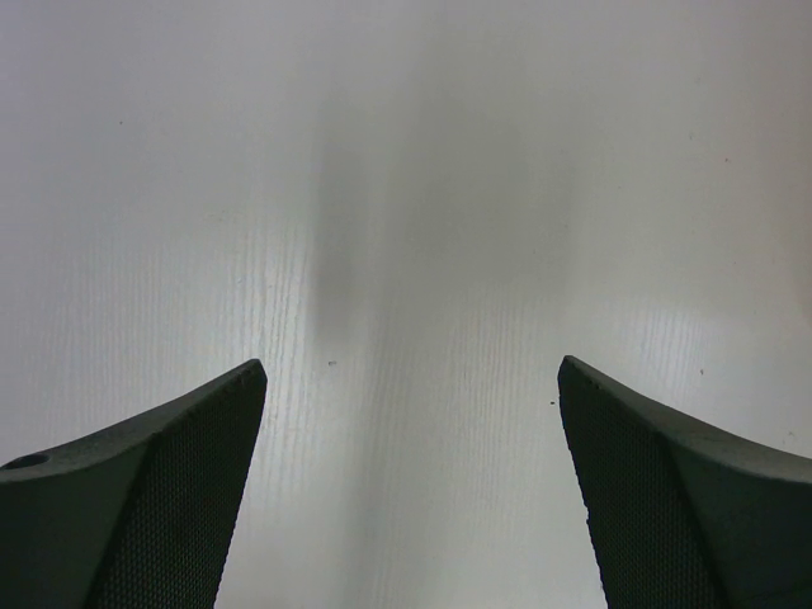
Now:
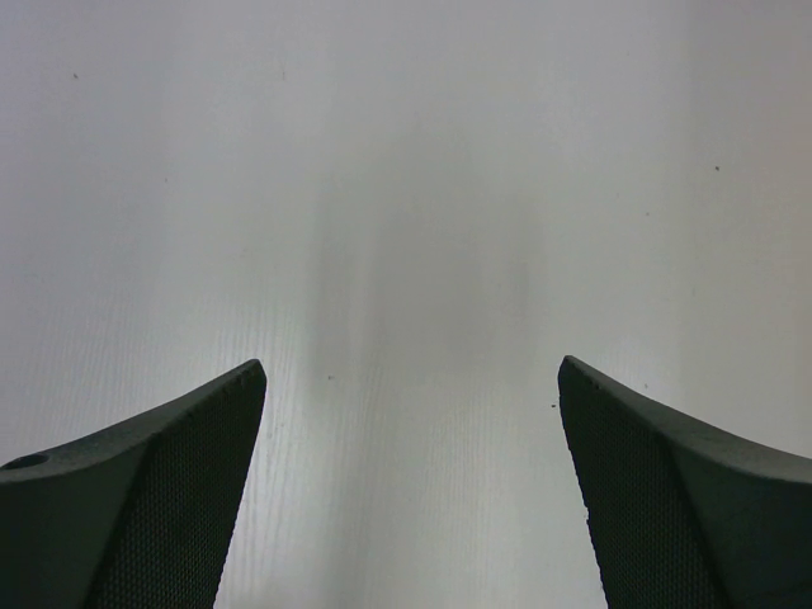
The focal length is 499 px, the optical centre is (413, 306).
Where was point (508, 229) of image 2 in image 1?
[552, 184]
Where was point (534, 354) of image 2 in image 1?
[575, 336]
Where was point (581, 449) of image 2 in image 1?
on the gripper
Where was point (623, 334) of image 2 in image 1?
[683, 313]
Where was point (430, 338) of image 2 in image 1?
[453, 317]
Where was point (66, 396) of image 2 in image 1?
[39, 381]
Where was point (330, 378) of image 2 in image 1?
[335, 363]
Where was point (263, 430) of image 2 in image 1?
[264, 424]
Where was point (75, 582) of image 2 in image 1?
on the gripper
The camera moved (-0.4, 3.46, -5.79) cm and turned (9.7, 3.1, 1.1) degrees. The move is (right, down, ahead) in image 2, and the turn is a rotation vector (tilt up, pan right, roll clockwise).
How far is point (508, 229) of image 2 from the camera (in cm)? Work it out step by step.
Same point in image 1: (552, 184)
Lens distortion: small
With the camera's turn undone = (552, 184) rotated by (-9.7, -3.1, -1.1) degrees = (519, 270)
Disparity in y = 270 - 229 = 41 px
Pixels from centre = 270 - 306 = -36 px
Depth = (focal length * move down - pixels from centre * move ahead) / disparity = (499 * 3.46 - (-36) * (-5.79)) / 41 = (1726.54 - 208.44) / 41 = 1518.1 / 41 = 37.0 cm
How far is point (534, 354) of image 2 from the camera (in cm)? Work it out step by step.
Same point in image 1: (575, 336)
Lens distortion: small
With the camera's turn undone = (575, 336) rotated by (-9.7, -3.1, -1.1) degrees = (550, 418)
Disparity in y = 418 - 354 = 64 px
Pixels from centre = 418 - 306 = 112 px
Depth = (focal length * move down - pixels from centre * move ahead) / disparity = (499 * 3.46 - 112 * (-5.79)) / 64 = (1726.54 - (-648.48)) / 64 = 2375.02 / 64 = 37.1 cm
